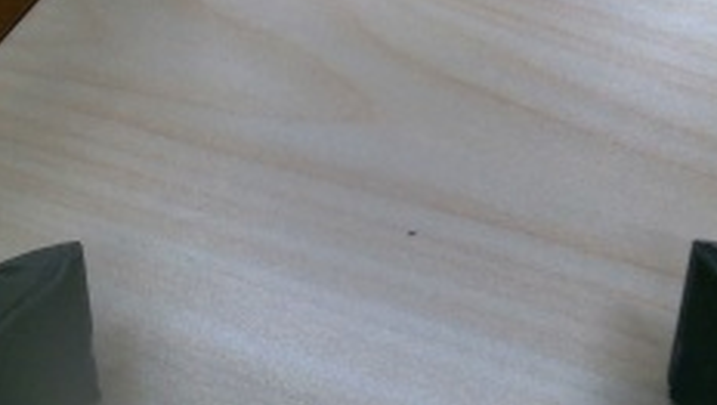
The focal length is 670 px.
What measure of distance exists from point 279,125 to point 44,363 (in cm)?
7.5

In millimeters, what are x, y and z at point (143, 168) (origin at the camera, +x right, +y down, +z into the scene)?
(-45, -7, 137)

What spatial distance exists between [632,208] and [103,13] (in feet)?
0.418

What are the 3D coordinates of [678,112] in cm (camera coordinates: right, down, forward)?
(6.6, -1.8, 14.4)

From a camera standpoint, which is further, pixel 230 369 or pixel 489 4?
pixel 489 4

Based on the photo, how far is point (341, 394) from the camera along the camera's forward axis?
0.368 ft

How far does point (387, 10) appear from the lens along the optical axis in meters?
0.163

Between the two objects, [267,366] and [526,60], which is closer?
[267,366]

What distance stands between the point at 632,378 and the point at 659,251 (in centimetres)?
2.7

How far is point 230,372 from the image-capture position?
0.375 feet

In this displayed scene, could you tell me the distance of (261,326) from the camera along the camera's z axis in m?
0.119

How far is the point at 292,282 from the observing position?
0.406 feet

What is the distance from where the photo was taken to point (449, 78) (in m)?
0.151

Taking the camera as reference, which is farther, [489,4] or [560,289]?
[489,4]

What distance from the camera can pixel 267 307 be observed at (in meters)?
0.121

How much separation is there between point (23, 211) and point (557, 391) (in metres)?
0.106

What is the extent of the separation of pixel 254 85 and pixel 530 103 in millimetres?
60

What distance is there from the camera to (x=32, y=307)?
0.261 feet

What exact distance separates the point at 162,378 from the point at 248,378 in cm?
1.5

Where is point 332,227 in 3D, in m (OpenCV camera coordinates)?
(-0.005, 0.005, 0.130)

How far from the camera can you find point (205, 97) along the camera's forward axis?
0.148 m
